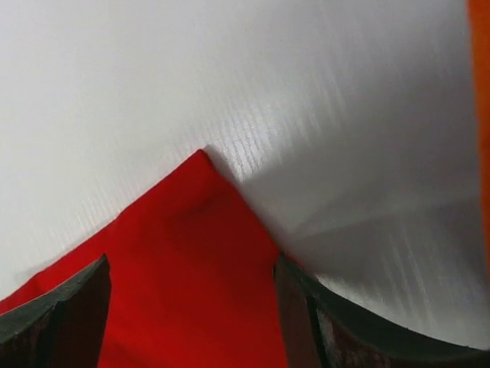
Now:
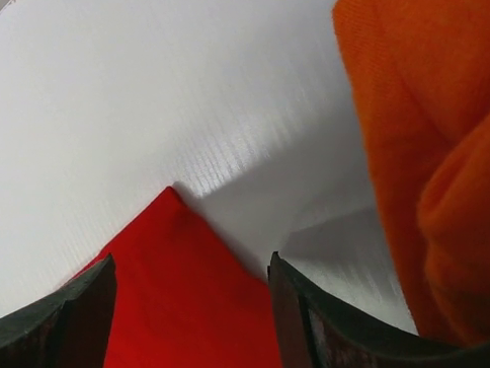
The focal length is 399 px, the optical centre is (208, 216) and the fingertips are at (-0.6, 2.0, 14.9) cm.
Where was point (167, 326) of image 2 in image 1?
[184, 298]
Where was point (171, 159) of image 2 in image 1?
[204, 121]
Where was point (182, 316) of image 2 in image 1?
[201, 289]
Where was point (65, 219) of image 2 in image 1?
[83, 178]
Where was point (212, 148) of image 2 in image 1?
[252, 109]
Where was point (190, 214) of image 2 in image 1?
[221, 181]
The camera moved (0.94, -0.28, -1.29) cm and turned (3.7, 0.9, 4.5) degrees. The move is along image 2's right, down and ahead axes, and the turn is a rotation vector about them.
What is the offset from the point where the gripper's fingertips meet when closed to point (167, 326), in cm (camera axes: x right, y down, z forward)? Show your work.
Match in image 1: (184, 298)
Lens distortion: small
Corrected for the turn = (184, 298) rotated by (-3.7, -0.9, -4.5) degrees = (185, 327)
Parallax in x = 185 - 167 = 18 px
Pixels from centre = 185 - 208 = -23 px
Depth = (focal length * move right - pixels from centre * move ahead) / parallax = (399 * 0.94 - (-23) * (-1.29)) / 18 = (375.06 - 29.67) / 18 = 345.39 / 18 = 19.2 cm
Right of the camera = (x - centre x) * depth / focal length = (167 - 208) * 19.2 / 399 = -2.0 cm
Down from the camera = (y - centre y) * depth / focal length = (326 - 216) * 19.2 / 399 = 5.3 cm
Offset = (right, down, depth) - fingertips = (-2.0, 5.3, 19.2) - (-0.6, 2.0, 14.9) = (-1.4, 3.3, 4.3) cm
Between the fingers? no
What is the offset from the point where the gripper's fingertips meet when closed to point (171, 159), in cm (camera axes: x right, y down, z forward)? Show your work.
Match in image 1: (204, 121)
Lens distortion: small
Corrected for the turn = (204, 121) rotated by (-3.7, -0.9, -4.5) degrees = (191, 149)
Parallax in x = 191 - 171 = 20 px
Pixels from centre = 191 - 208 = -17 px
Depth = (focal length * move right - pixels from centre * move ahead) / parallax = (399 * 0.94 - (-17) * (-1.29)) / 20 = (375.06 - 21.93) / 20 = 353.13 / 20 = 17.7 cm
Right of the camera = (x - centre x) * depth / focal length = (171 - 208) * 17.7 / 399 = -1.6 cm
Down from the camera = (y - centre y) * depth / focal length = (159 - 216) * 17.7 / 399 = -2.5 cm
Offset = (right, down, depth) - fingertips = (-1.6, -2.5, 17.7) - (-0.6, 2.0, 14.9) = (-1.0, -4.5, 2.8) cm
Between the fingers? no
